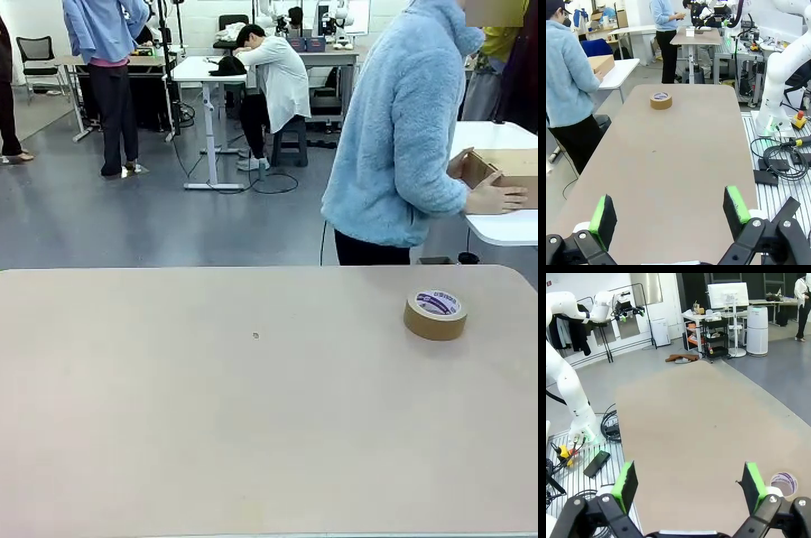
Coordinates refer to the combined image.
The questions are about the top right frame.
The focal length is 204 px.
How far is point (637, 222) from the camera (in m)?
0.537
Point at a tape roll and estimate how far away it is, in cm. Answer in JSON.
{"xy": [660, 100], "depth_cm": 96.0}
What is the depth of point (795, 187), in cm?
69.7
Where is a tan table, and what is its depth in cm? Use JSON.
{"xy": [688, 169], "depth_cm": 67.0}
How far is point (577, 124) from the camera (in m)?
1.063
